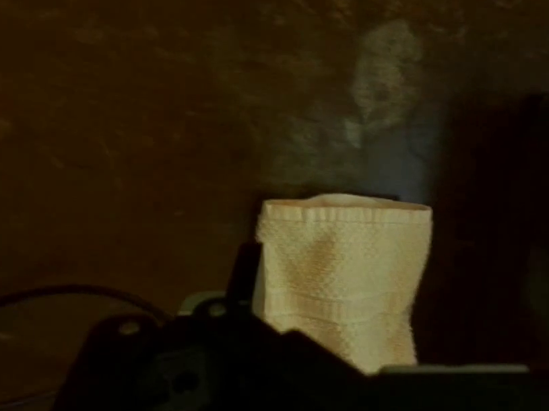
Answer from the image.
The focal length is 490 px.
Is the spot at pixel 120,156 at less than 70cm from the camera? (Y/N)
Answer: Y
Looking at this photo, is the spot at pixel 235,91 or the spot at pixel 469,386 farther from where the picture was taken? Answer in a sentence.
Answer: The spot at pixel 235,91 is further.
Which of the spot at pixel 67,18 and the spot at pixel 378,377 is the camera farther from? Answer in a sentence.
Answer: That's the spot at pixel 67,18.
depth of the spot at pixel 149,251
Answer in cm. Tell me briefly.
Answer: Roughly 32.3cm.
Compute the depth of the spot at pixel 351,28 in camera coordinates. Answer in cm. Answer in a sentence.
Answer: The camera is 32.5cm from the spot at pixel 351,28.
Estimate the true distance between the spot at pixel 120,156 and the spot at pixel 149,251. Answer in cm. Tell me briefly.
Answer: ~6.3cm
